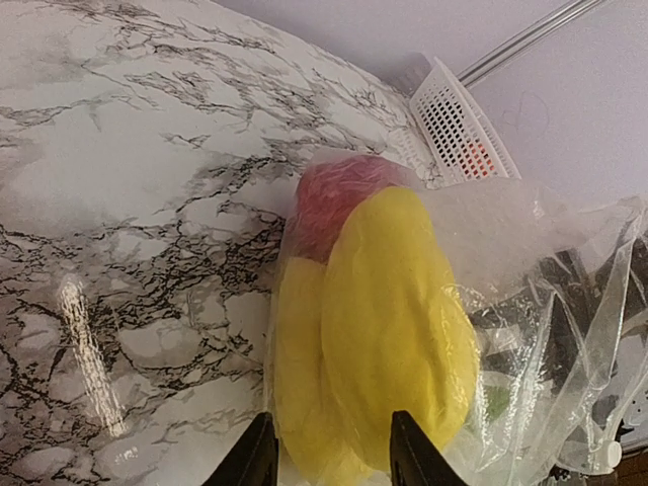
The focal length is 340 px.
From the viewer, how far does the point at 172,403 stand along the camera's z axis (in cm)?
12.8

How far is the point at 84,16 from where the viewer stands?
0.543 ft

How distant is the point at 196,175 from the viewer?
7.56 inches

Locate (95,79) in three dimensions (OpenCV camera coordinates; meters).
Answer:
(-0.146, -0.106, 0.160)

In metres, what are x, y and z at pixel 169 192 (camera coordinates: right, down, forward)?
(-0.089, -0.032, 0.173)

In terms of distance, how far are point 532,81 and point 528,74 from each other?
2.0 centimetres

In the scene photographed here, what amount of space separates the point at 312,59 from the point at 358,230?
1.163 feet

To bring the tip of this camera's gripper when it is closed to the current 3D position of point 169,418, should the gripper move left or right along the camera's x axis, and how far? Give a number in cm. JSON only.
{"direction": "left", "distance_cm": 7.0}

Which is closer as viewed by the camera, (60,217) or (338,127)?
(60,217)

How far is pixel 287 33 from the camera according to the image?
38.2 centimetres

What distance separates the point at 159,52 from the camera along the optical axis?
209 mm

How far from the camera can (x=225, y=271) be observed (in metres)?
0.18

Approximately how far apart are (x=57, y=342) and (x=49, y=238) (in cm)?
4.6

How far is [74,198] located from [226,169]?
101mm

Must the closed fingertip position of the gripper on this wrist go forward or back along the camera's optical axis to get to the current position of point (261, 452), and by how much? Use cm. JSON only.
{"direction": "back", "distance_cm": 1.7}

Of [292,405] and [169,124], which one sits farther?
[169,124]

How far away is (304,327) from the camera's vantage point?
0.15 meters

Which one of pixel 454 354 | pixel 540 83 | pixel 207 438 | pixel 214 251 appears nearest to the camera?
pixel 454 354

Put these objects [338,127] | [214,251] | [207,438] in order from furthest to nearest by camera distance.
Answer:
[338,127] → [214,251] → [207,438]

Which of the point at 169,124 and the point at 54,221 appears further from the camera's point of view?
the point at 169,124

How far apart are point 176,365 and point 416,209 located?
125 millimetres

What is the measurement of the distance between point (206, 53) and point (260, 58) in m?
0.07

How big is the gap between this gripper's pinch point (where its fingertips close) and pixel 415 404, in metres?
0.03

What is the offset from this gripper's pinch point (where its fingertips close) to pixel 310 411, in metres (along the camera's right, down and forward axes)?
(-0.009, 0.013, 0.037)

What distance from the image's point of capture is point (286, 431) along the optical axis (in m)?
0.13

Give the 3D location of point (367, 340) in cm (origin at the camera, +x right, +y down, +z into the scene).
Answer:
(1.3, 3.1, 11.5)

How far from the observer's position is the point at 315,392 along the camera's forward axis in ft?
0.43
